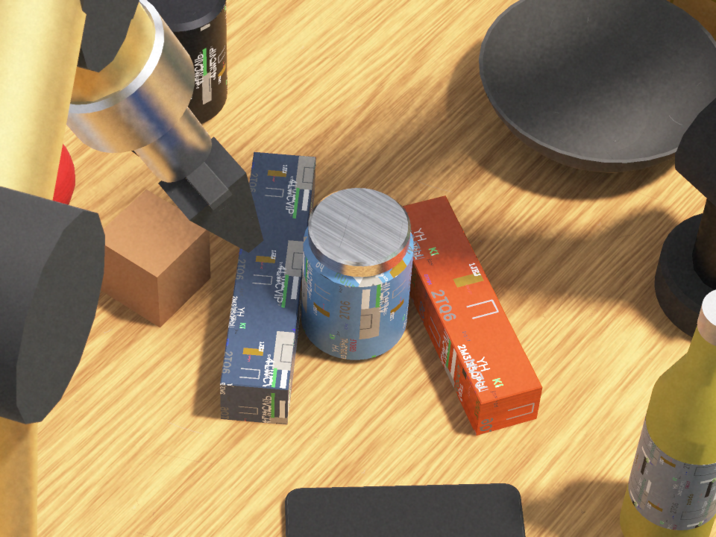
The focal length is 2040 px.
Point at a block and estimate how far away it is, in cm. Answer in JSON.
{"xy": [154, 258], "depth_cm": 139.6}
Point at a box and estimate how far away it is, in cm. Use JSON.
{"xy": [268, 294], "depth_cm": 139.9}
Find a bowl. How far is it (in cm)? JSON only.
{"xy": [599, 79], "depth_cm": 159.5}
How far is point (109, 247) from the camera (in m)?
1.401
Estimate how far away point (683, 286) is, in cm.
142.8
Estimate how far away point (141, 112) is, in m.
0.964
